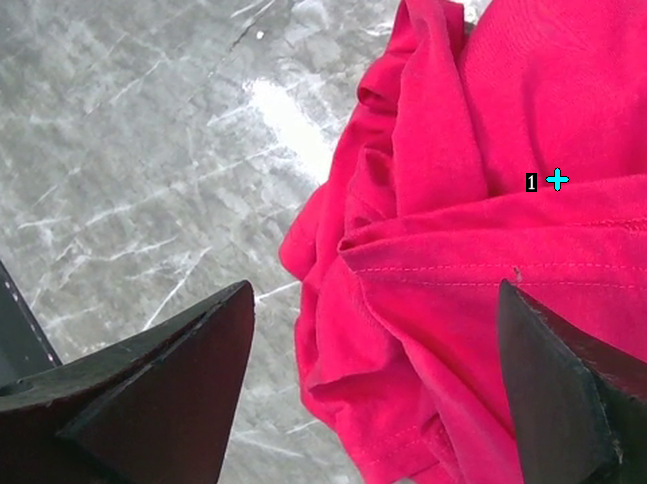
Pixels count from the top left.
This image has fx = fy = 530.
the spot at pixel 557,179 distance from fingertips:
3.3in.
